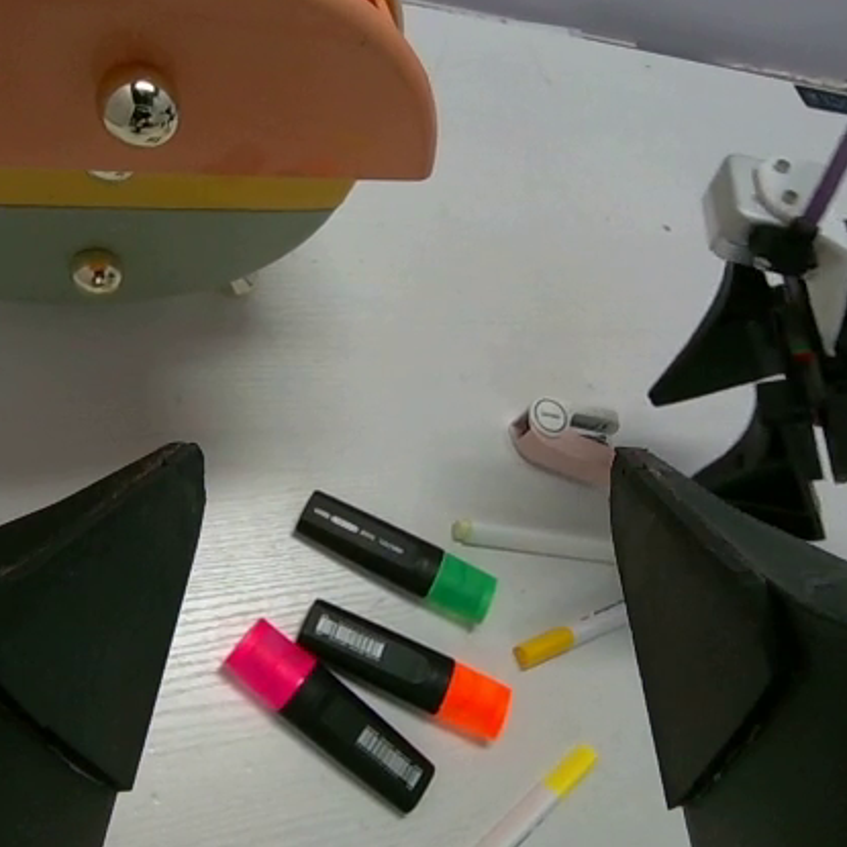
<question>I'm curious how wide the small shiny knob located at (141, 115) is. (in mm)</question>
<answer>20</answer>
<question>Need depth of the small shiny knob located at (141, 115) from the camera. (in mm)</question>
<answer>217</answer>
